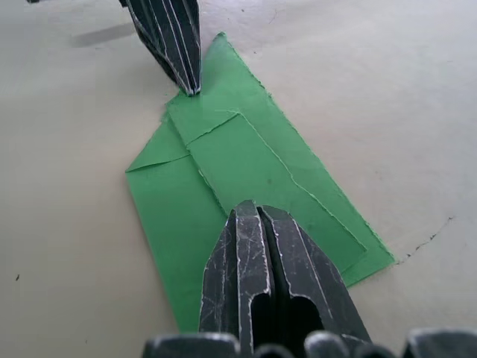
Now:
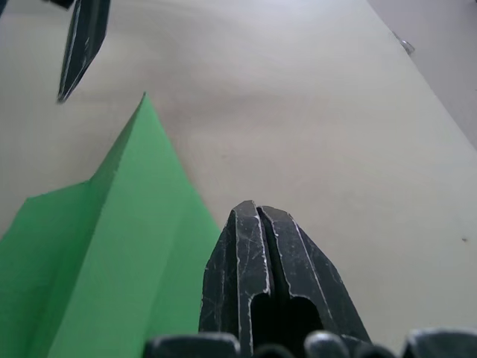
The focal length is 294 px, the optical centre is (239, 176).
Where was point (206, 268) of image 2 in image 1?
on the gripper
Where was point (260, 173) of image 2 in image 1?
[310, 61]
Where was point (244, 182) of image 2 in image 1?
[296, 75]
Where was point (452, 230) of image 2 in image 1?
out of view
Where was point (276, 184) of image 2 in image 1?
[336, 67]
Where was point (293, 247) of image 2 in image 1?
on the gripper
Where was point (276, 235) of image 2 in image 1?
on the gripper
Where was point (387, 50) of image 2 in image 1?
out of view
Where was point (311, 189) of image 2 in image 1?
[380, 60]
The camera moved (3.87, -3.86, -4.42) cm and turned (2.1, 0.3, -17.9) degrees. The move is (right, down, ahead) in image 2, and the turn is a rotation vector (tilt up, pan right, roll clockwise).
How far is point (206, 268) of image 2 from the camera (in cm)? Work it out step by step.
Same point in image 1: it moves with the camera, so can't triangulate
Depth ≈ 6.9 cm
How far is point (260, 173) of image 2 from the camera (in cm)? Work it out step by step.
Same point in image 1: (310, 61)
Lens distortion: small
Without the rotation = (310, 61) rotated by (-2.1, -0.3, 17.9) degrees = (337, 100)
Disparity in x = 337 - 260 = 77 px
Pixels from centre = 337 - 239 = 98 px
Depth = (focal length * move right - pixels from centre * move ahead) / disparity = (294 * 3.87 - 98 * (-4.42)) / 77 = (1137.78 - (-433.16)) / 77 = 1570.94 / 77 = 20.4 cm
